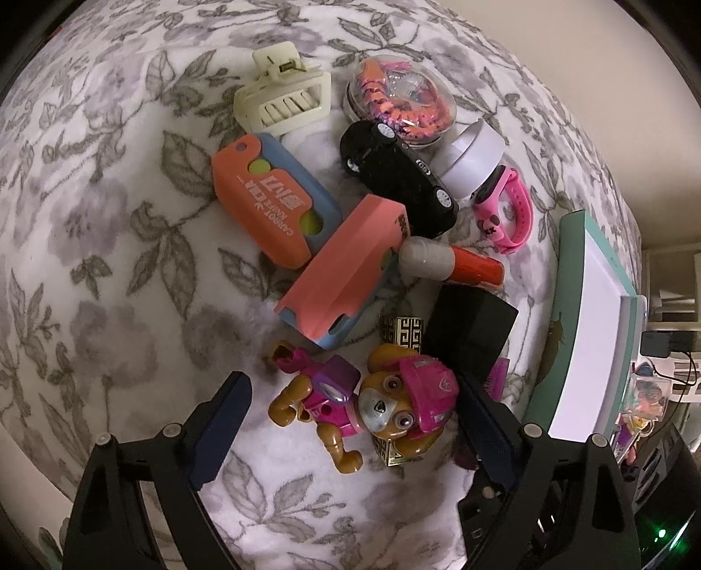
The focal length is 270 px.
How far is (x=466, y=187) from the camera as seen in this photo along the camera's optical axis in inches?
5.10

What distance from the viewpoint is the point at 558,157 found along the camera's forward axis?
204mm

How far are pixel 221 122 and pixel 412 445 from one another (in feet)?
0.625

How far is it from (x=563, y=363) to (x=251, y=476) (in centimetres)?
22.7

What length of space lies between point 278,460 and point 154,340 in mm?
91

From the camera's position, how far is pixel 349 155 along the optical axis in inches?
5.18

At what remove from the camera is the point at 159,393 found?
4.29 inches

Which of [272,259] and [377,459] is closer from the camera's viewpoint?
[272,259]

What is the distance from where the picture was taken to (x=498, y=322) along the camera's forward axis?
11.7 cm

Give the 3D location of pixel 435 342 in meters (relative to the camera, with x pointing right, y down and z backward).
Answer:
(0.042, 0.020, -0.127)

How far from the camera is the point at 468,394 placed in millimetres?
91

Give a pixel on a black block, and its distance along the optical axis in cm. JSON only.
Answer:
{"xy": [468, 328], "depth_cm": 11.3}

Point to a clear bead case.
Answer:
(398, 96)

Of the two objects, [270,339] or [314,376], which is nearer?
[314,376]

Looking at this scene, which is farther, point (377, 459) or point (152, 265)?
point (377, 459)

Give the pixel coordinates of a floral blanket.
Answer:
[109,219]

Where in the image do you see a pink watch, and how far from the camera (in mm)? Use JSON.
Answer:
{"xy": [508, 211], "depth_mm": 172}

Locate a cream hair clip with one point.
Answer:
[280, 101]

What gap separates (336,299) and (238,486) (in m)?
0.122

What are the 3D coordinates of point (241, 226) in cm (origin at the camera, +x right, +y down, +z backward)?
(-5.0, -3.5, -11.4)

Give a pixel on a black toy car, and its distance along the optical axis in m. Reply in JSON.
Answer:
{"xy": [398, 179], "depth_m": 0.123}

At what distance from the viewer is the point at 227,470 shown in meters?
0.117

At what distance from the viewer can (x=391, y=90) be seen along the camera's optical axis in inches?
4.82
